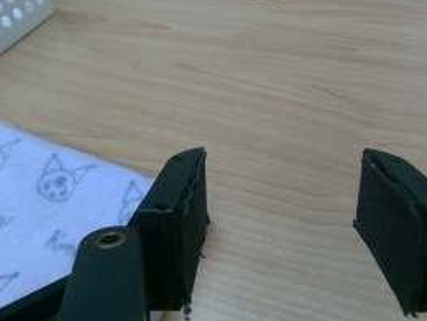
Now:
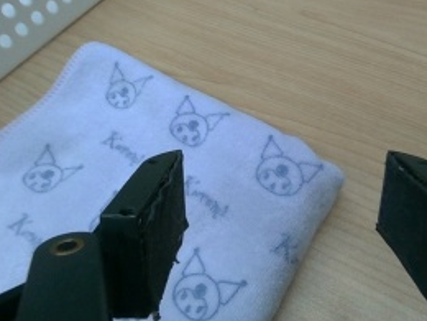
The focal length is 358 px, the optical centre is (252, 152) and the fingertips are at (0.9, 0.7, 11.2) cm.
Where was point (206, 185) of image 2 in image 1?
[72, 236]
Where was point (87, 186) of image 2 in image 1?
out of view
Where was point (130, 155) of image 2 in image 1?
out of view
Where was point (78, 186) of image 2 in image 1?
out of view
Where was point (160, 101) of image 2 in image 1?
[27, 162]
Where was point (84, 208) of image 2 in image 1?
out of view
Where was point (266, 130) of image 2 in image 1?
[129, 176]
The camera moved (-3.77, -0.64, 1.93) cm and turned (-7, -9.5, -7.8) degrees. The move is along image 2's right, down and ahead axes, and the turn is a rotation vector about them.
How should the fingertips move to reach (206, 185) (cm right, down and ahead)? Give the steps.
Same point in image 1: (72, 236)
Lens distortion: small
Corrected for the turn = (72, 236) rotated by (7, 9.5, 7.8) degrees = (137, 168)
Shift in x = 137 - 206 = -69 px
Pixels from centre = 137 - 252 = -115 px
Depth = (focal length * move right - pixels from centre * move ahead) / shift = (358 * (-3.77) - (-115) * 1.93) / (-69) = (-1349.66 - (-221.95)) / (-69) = -1127.71 / (-69) = 16.3 cm
Right of the camera = (x - centre x) * depth / focal length = (206 - 252) * 16.3 / 358 = -2.1 cm
Down from the camera = (y - centre y) * depth / focal length = (185 - 152) * 16.3 / 358 = 1.5 cm
Offset = (right, down, depth) - fingertips = (-2.1, 1.5, 16.3) - (0.9, 0.7, 11.2) = (-3.0, 0.8, 5.1) cm
Would the fingertips close on that exact spot? no
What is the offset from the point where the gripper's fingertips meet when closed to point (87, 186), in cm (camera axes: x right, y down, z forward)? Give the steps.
Same point in image 1: out of view, so can't triangulate
Depth by eye: about 17.3 cm
Right of the camera = (x - centre x) * depth / focal length = (87 - 252) * 17.3 / 358 = -8.0 cm
Down from the camera = (y - centre y) * depth / focal length = (186 - 152) * 17.3 / 358 = 1.6 cm
Offset = (right, down, depth) - fingertips = (-8.0, 1.6, 17.3) - (0.9, 0.7, 11.2) = (-8.9, 0.9, 6.1) cm
Would the fingertips close on that exact spot? no
